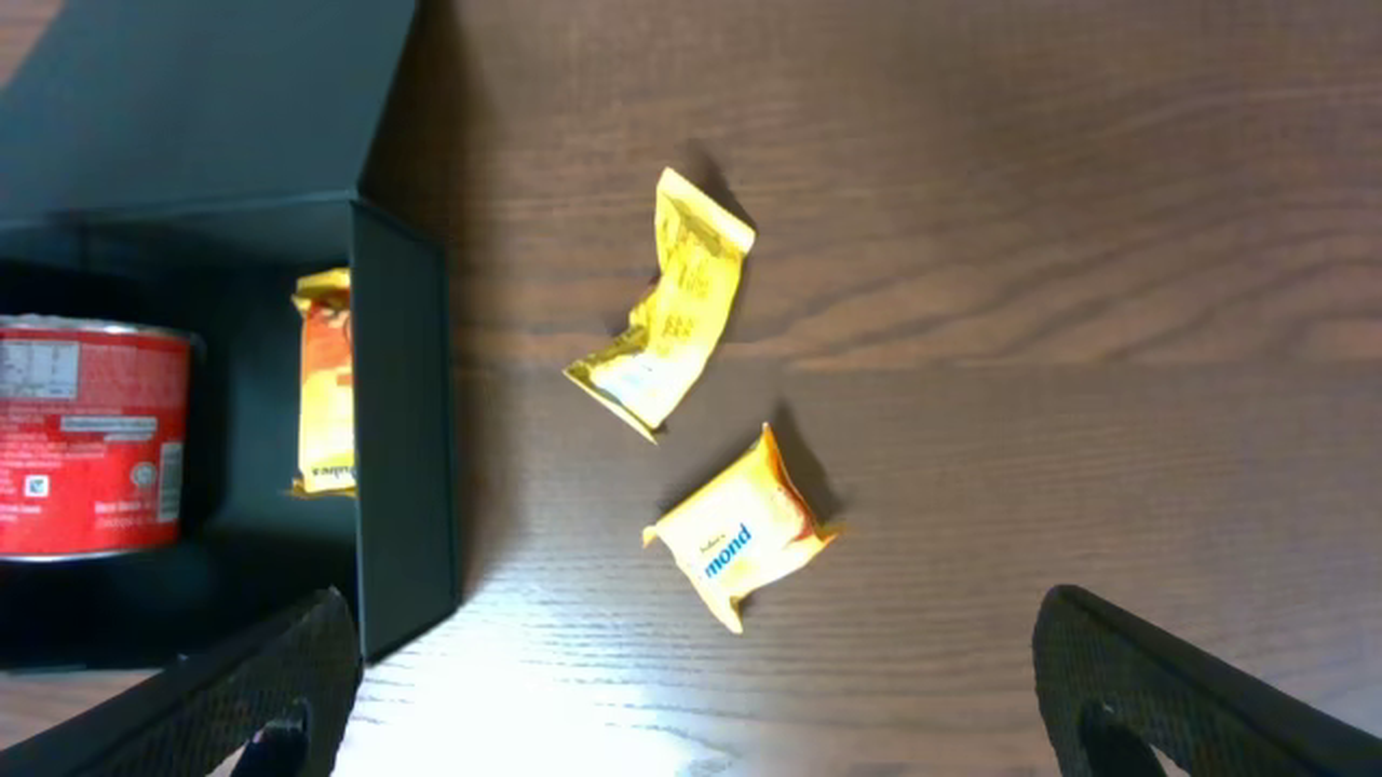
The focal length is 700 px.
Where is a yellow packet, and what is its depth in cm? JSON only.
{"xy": [640, 374], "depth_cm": 30.1}
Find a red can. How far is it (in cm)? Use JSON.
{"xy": [93, 374], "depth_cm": 28.8}
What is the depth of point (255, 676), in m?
0.077
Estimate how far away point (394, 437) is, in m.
0.295
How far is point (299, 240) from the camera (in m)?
0.312
